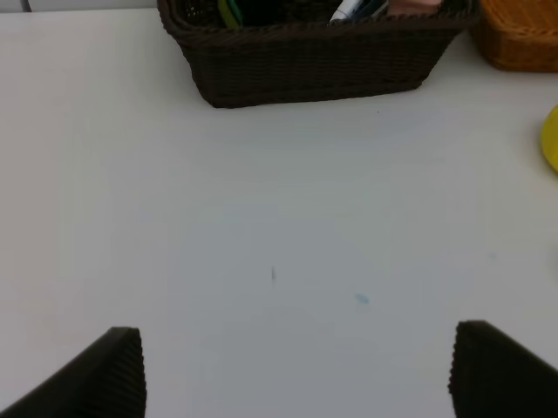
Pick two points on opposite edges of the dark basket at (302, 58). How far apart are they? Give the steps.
Physical span ≈ 25.1 cm
Edges: (184, 53), (441, 53)
Apparent span = 441 − 184 = 257 px
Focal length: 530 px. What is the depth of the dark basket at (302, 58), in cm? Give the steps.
Depth = focal length × physical span / apparent span = 530 × 25.1 / 257 = 51.8 cm
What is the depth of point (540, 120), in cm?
57.0
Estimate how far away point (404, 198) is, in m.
0.49
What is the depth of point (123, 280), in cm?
41.4
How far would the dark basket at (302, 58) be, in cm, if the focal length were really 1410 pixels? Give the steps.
Depth = focal length × physical span / apparent span = 1410 × 25.1 / 257 = 137.7 cm
